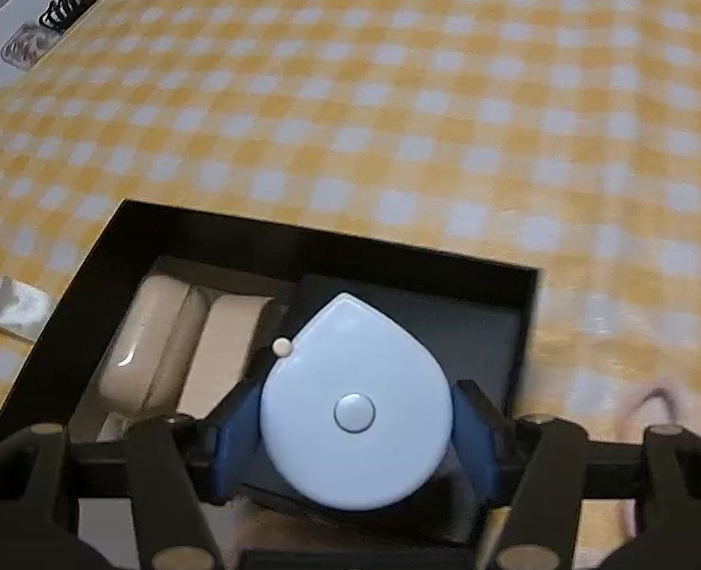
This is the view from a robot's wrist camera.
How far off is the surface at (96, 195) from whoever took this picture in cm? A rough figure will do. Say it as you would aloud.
thirty-six centimetres

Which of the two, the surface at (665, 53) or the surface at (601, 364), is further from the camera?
the surface at (665, 53)

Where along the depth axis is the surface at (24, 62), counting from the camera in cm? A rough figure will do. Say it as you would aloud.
sixty-seven centimetres

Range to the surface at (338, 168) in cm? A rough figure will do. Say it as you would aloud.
thirty-three centimetres

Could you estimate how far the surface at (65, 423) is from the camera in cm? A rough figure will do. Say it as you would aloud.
twenty-five centimetres

